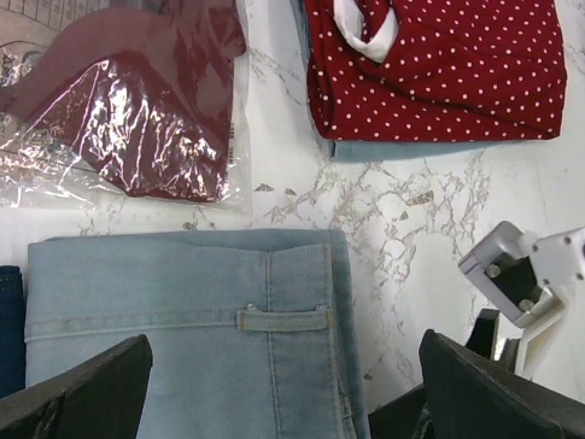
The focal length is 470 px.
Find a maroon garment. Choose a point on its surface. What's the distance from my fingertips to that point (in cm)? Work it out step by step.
Where the fingertips would meet: pixel (283, 345), depth ≈ 14.9 cm
Maroon garment: pixel (130, 86), depth ≈ 30.7 cm
Ahead = object depth − fingertip depth = 30.7 − 14.9 = 15.8 cm
Right of the fingertips ≈ -10.2 cm
Down from the fingertips ≈ -15.0 cm
Total distance = √(ahead² + right² + down²) = √(15.8² + (-10.2)² + (-15.0)²) = 24.1 cm
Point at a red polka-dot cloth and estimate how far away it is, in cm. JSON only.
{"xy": [473, 70], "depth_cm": 34.3}
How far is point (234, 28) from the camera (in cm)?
35.7
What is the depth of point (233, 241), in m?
0.326
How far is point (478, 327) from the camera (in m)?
0.273
